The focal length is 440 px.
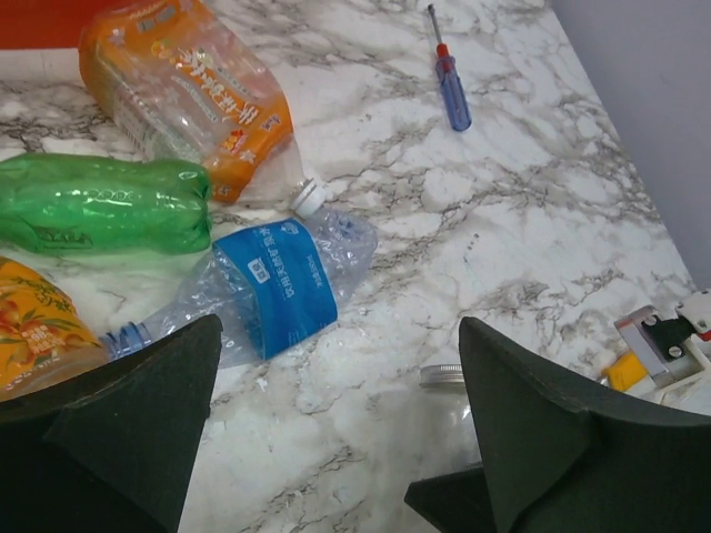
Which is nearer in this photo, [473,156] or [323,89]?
[323,89]

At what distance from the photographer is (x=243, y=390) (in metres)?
0.298

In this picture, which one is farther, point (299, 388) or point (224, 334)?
point (299, 388)

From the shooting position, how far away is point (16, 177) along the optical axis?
24.3 centimetres

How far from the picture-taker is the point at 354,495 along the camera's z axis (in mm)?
304

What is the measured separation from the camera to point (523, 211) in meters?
0.502

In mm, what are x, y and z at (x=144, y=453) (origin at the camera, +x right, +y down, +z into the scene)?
(-48, 41, 97)

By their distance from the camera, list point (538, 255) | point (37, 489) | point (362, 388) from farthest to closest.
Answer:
1. point (538, 255)
2. point (362, 388)
3. point (37, 489)

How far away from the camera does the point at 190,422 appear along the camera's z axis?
12.3 cm

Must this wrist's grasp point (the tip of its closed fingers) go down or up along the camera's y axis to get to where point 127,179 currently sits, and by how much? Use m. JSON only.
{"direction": "up", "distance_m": 0.073}

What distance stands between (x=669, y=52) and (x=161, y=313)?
773 millimetres

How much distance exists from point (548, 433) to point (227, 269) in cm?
23.6

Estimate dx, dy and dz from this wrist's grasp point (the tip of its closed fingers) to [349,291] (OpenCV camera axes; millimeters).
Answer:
(-1, -3, 212)

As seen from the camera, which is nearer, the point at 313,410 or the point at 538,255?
the point at 313,410

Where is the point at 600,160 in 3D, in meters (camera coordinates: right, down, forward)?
(0.346, -0.160, 0.620)

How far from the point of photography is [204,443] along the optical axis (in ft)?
0.906

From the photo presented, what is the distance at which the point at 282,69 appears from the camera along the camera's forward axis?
0.426 m

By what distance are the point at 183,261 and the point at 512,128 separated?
0.441 m

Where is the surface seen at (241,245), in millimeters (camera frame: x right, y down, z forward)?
(-77, -17, 285)

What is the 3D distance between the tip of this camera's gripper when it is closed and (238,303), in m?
0.153

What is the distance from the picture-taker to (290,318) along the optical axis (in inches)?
11.91

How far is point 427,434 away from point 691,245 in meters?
0.543

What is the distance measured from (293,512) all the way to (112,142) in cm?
29.5

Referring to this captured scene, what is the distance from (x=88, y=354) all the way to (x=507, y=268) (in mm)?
378

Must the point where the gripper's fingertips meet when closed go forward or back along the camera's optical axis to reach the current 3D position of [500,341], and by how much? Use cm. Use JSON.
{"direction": "back", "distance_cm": 3.1}

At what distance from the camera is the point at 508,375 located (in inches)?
3.98

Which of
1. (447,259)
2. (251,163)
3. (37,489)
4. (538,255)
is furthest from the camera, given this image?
(538,255)
